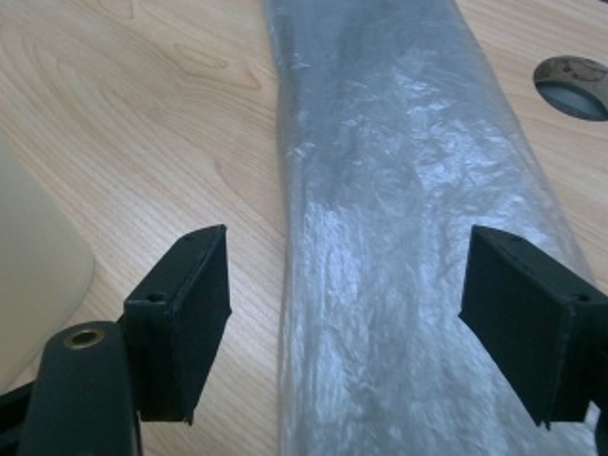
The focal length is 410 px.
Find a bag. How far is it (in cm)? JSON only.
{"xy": [405, 236], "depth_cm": 16.4}
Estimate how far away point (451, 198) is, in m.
0.17
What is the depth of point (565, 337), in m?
0.07
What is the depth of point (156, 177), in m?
0.18
